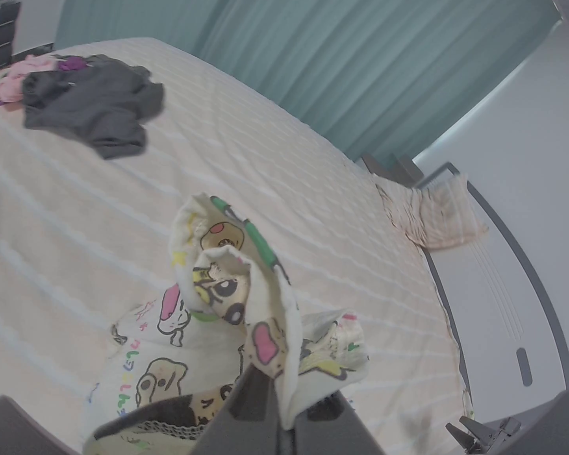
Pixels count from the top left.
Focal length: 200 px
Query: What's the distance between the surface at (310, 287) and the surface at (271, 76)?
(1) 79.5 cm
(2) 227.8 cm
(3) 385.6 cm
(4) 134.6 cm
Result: (4) 134.6 cm
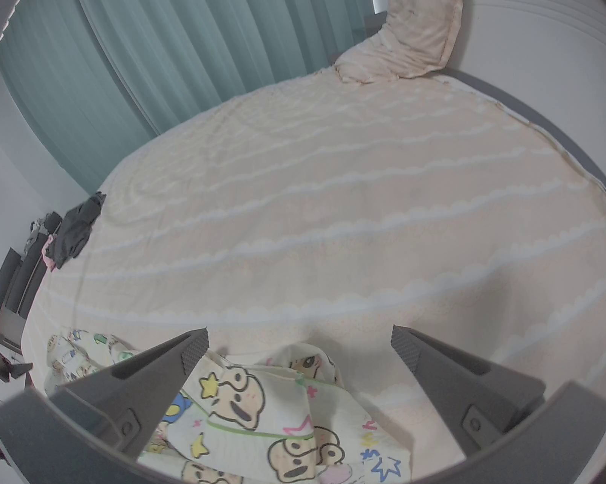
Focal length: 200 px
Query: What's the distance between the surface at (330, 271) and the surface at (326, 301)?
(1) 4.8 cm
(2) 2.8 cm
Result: (2) 2.8 cm
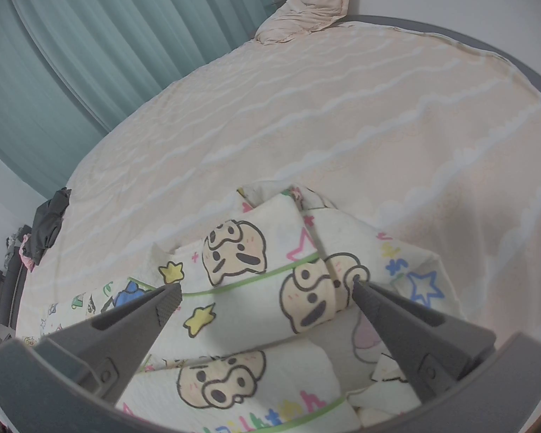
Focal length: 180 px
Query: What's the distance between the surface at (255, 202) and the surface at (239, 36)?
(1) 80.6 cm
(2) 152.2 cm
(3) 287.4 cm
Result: (2) 152.2 cm
